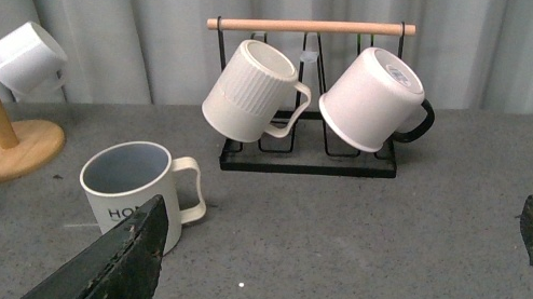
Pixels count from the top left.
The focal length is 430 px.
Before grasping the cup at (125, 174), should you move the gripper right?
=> No
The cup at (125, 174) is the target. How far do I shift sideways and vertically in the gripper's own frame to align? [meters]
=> Left 0.189 metres, down 0.209 metres
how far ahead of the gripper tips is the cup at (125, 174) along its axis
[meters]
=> 0.273 metres
